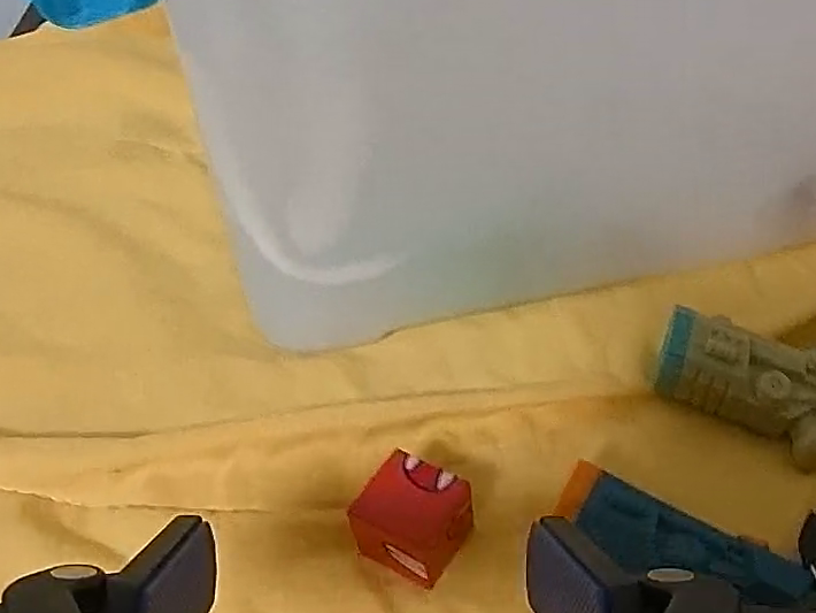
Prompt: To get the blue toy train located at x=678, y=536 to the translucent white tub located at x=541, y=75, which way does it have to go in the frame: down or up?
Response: Up.

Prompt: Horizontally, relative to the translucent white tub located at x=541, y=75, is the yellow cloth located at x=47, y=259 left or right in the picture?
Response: Left.

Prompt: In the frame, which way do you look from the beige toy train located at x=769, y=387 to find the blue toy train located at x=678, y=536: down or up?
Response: Down.

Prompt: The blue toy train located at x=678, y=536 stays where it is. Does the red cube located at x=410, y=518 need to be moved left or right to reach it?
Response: Right.

